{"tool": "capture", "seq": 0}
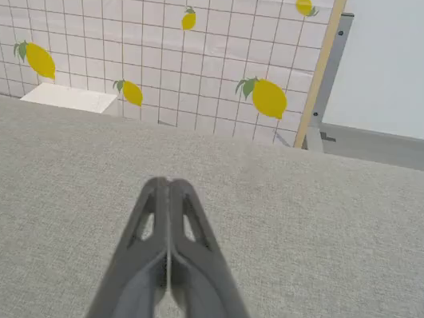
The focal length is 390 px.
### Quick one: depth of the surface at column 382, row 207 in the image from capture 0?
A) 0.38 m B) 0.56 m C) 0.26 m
A)

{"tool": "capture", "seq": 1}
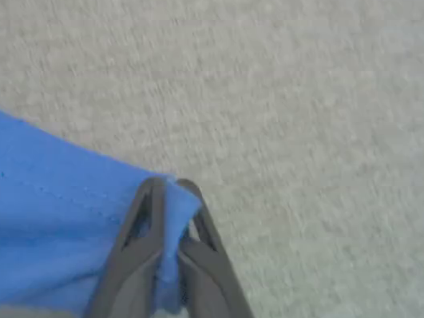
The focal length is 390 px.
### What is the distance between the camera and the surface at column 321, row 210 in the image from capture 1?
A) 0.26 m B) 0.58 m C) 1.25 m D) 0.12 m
D)

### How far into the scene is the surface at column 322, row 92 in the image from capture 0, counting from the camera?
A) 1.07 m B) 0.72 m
A)

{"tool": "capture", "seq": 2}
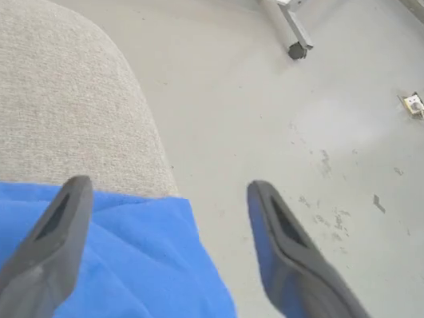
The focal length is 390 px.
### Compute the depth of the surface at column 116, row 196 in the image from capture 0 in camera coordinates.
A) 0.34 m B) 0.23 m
A)

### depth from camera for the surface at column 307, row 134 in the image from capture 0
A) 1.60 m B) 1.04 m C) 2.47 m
B)

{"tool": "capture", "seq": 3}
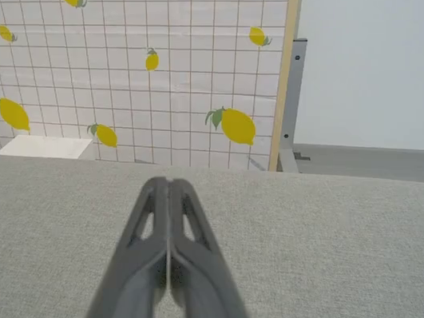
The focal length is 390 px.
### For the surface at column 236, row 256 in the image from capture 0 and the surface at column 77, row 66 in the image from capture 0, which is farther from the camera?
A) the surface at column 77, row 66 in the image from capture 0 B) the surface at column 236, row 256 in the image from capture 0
A)

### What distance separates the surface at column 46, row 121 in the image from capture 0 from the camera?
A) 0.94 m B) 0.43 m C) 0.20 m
B)

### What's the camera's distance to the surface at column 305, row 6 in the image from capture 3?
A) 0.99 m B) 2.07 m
A)

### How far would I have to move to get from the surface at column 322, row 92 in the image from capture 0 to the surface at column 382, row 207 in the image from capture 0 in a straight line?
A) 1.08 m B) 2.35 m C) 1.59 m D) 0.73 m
D)

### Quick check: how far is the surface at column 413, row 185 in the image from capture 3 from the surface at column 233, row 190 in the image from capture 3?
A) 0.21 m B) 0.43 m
A)

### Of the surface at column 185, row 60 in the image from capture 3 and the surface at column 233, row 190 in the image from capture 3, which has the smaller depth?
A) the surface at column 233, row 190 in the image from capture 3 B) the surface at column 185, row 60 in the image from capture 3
A)

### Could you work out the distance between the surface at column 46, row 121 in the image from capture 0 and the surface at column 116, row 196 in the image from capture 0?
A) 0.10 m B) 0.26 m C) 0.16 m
C)

